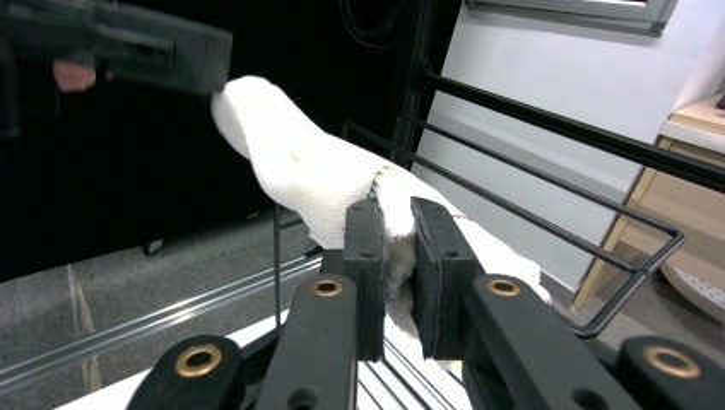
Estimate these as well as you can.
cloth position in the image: (300, 163)
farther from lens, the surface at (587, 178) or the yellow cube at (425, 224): no yellow cube in view
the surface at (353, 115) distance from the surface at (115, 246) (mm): 963
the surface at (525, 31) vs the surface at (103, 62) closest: surface at (103, 62)
